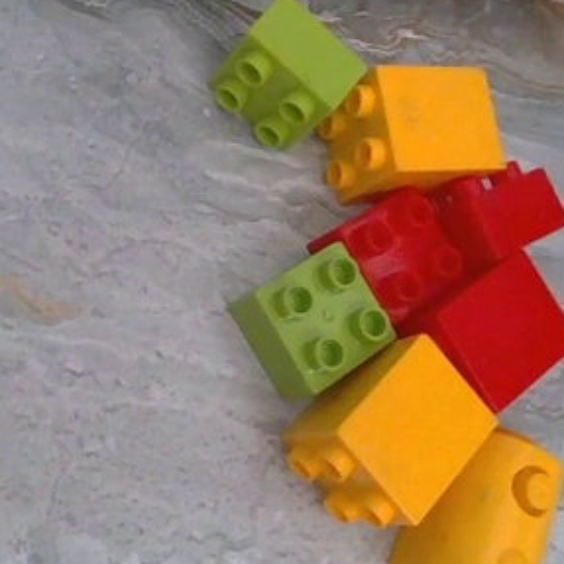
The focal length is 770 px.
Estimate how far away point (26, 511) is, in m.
0.19
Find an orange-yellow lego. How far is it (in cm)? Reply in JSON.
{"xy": [386, 439], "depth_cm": 19.1}
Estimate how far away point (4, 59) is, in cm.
21.4
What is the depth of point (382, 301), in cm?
21.4
